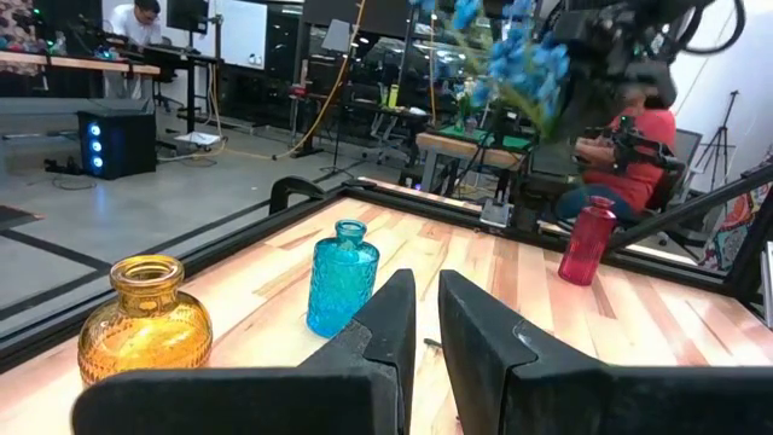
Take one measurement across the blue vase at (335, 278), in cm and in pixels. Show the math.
True size ≈ 5.9 cm
Opposite edges: (310, 275), (373, 283)
Apparent size = √((373 - 310)² + (283 - 275)²) = 64 px
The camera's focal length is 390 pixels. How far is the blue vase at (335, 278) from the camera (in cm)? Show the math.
Depth = focal length × true size / apparent size = 390 × 5.9 / 64 = 36.0 cm
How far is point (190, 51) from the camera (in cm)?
357.7
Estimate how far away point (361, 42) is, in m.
4.584
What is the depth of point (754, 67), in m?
3.454
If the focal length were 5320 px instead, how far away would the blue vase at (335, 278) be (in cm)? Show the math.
Depth = focal length × true size / apparent size = 5320 × 5.9 / 64 = 490.4 cm
